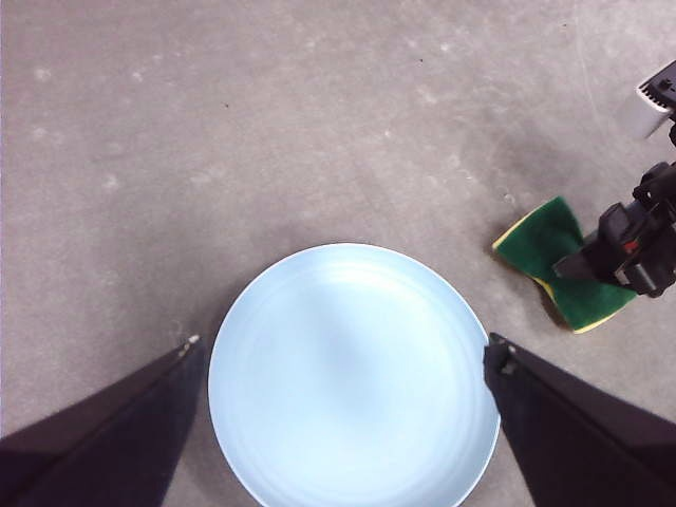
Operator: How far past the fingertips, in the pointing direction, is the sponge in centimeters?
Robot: 27.9
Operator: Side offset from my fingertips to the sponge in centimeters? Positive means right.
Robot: 17.3
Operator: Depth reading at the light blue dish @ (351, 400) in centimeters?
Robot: 34.2
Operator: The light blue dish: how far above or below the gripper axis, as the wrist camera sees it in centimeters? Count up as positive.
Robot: -14.6
